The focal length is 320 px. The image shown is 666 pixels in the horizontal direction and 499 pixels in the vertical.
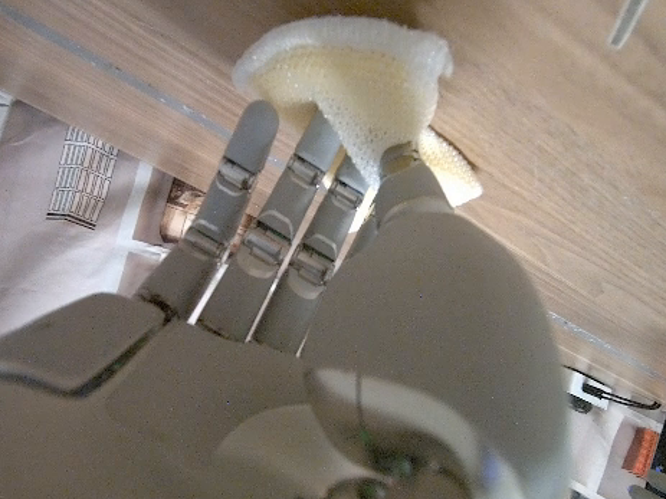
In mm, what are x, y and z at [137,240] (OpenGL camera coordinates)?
(-276, 11, -427)

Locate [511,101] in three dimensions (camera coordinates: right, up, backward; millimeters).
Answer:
(57, 44, -110)

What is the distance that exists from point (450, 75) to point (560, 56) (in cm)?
2.8

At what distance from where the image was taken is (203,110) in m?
0.199

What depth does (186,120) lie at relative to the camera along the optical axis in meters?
0.222

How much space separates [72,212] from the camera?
40.1cm

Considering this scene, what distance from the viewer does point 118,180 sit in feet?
1.375

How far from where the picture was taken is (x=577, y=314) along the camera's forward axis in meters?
0.300

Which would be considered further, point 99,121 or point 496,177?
point 99,121

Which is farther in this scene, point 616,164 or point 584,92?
point 616,164

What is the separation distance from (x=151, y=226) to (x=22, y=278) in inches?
6.68

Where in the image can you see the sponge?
(345, 66)

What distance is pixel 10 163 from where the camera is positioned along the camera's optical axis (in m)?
0.374

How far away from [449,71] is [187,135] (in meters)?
0.214

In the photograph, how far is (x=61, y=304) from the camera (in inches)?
15.51

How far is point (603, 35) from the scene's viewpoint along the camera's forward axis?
8.4 cm

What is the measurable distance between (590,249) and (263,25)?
189 millimetres

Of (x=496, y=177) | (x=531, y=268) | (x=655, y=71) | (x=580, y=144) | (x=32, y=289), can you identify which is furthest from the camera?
(x=32, y=289)
